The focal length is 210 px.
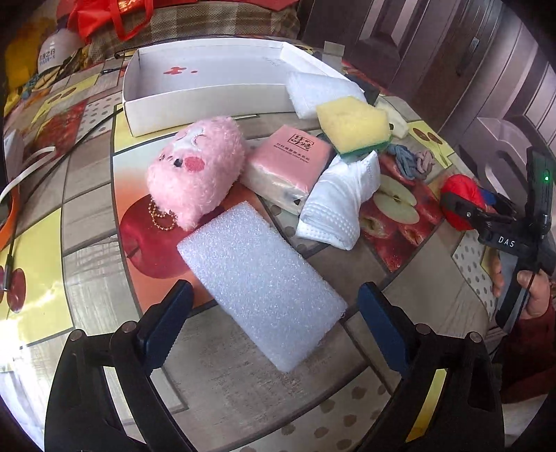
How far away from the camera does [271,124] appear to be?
208mm

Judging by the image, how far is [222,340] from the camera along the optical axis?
0.101 m

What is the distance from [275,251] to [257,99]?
16.8 cm

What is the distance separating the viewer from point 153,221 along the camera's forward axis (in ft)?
0.418

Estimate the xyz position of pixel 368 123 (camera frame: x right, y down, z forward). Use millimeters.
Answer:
(64, -72, 125)

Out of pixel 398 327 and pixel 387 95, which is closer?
pixel 398 327

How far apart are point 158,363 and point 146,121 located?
189 mm

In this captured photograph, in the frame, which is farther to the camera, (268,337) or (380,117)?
(380,117)

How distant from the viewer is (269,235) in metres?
0.119

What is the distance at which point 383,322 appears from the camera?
0.251 feet

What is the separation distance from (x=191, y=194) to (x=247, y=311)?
2.67 inches

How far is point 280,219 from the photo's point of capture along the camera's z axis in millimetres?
148

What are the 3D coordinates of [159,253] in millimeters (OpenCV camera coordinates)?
(-71, 16, 118)

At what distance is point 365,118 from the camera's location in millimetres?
125

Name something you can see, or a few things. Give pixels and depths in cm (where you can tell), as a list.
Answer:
- apple [461, 185]
- white cloth [340, 198]: 12.5 cm
- fruit-print tablecloth [226, 382]: 8.9 cm
- white foam block [261, 278]: 10.6 cm
- open white box [208, 76]: 23.9 cm

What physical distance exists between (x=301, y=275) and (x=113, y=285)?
114 millimetres

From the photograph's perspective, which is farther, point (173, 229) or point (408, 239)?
point (408, 239)

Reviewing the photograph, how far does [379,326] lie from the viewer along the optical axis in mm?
80
